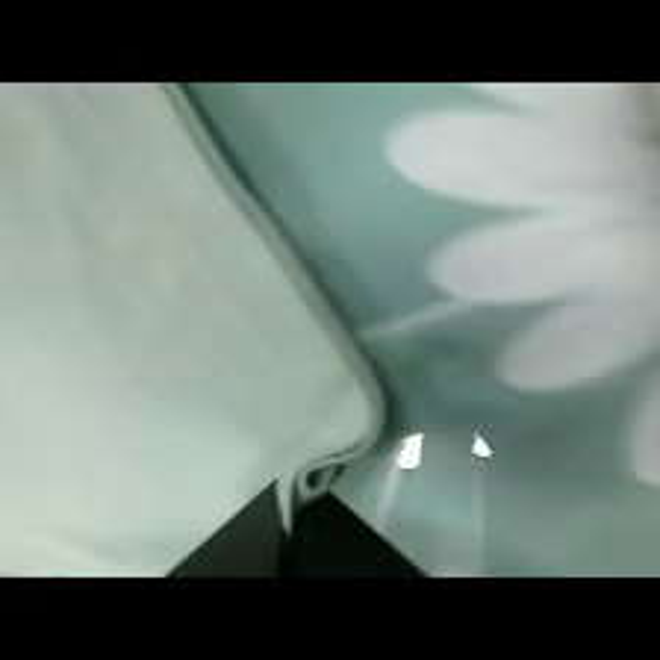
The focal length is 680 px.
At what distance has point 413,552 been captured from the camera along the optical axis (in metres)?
0.19

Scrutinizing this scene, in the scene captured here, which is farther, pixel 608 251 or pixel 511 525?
pixel 511 525

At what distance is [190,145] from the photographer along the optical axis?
0.14 meters

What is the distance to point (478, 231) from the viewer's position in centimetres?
12.7

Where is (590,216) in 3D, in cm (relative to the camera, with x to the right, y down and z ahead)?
(5.2, -2.6, 11.6)

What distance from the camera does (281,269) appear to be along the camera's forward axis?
0.504 ft

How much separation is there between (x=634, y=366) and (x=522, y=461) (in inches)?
1.43

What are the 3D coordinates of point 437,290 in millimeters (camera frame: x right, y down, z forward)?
(31, -16, 139)

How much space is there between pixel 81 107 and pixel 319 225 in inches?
2.39

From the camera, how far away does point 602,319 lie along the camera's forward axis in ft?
0.41

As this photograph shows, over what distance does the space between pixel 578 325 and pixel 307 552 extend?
75 mm

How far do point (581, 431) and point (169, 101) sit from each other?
11.0 cm

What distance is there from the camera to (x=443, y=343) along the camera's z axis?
0.15 metres

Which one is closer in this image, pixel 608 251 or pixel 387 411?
pixel 608 251

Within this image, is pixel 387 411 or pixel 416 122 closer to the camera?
pixel 416 122

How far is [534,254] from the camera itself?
124 millimetres

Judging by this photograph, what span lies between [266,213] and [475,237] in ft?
0.15

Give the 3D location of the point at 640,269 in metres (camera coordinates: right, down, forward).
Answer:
(0.061, -0.017, 0.117)

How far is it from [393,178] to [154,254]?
0.07 meters

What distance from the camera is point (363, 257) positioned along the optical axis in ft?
0.47

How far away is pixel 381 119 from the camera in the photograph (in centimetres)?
12.2
